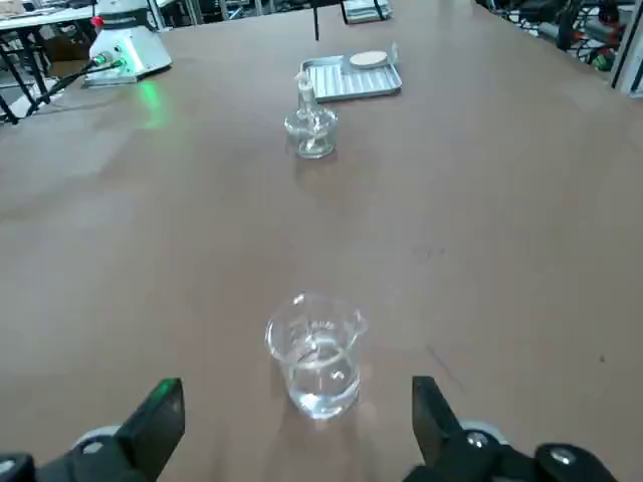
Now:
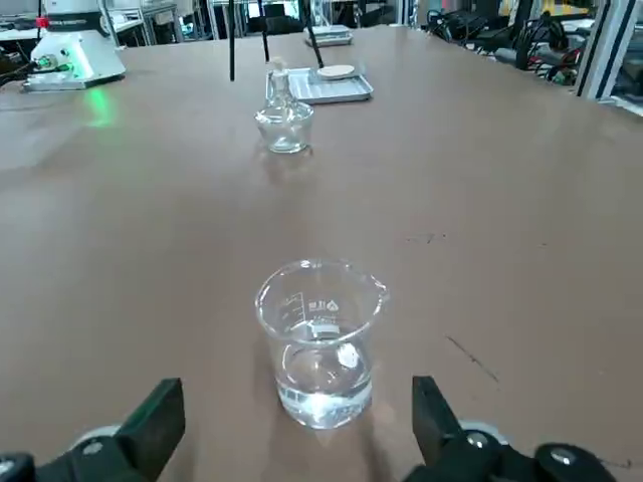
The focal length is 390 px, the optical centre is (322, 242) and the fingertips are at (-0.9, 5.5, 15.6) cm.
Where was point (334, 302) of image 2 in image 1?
[331, 323]
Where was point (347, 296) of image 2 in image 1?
[339, 321]
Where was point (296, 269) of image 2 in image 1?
[290, 306]
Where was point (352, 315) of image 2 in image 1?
[342, 336]
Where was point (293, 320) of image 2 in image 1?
[301, 334]
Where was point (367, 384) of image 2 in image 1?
[354, 386]
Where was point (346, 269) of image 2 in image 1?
[337, 303]
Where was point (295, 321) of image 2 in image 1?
[301, 337]
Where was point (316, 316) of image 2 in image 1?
[317, 332]
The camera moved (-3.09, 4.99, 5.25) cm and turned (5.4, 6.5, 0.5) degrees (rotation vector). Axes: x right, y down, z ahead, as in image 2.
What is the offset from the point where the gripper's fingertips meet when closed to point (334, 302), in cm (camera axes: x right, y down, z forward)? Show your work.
In image 1: (331, 323)
Lens distortion: small
Without the rotation = (331, 323) rotated by (-5.4, -6.5, -0.5) degrees = (287, 363)
Shift in y = 363 − 302 = 61 px
Pixels from centre = 363 − 242 = 121 px
Depth = (focal length × move down − pixels from centre × move ahead) ÷ shift = (390 × 4.99 − 121 × 5.25) ÷ 61 = (1946.1 − 635.25) ÷ 61 = 1310.85 ÷ 61 = 21.5 cm
Right of the camera = (x − centre x) × depth ÷ focal length = (334 − 322) × 21.5 ÷ 390 = 0.7 cm
Down from the camera = (y − centre y) × depth ÷ focal length = (302 − 242) × 21.5 ÷ 390 = 3.3 cm
From the fingertips = (right, down, depth) − fingertips = (0.7, 3.3, 21.5) − (-0.9, 5.5, 15.6) = (1.6, -2.2, 5.9) cm
Between the fingers? no
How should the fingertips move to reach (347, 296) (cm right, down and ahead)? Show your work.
In image 1: (339, 321)
Lens distortion: small
Without the rotation = (339, 321) rotated by (-5.4, -6.5, -0.5) degrees = (295, 360)
Shift in y = 360 − 296 = 64 px
Pixels from centre = 360 − 242 = 118 px
Depth = (focal length × move down − pixels from centre × move ahead) ÷ shift = (390 × 4.99 − 118 × 5.25) ÷ 64 = (1946.1 − 619.5) ÷ 64 = 1326.6 ÷ 64 = 20.7 cm
Right of the camera = (x − centre x) × depth ÷ focal length = (347 − 322) × 20.7 ÷ 390 = 1.3 cm
Down from the camera = (y − centre y) × depth ÷ focal length = (296 − 242) × 20.7 ÷ 390 = 2.9 cm
From the fingertips = (right, down, depth) − fingertips = (1.3, 2.9, 20.7) − (-0.9, 5.5, 15.6) = (2.2, -2.6, 5.1) cm
Between the fingers? no
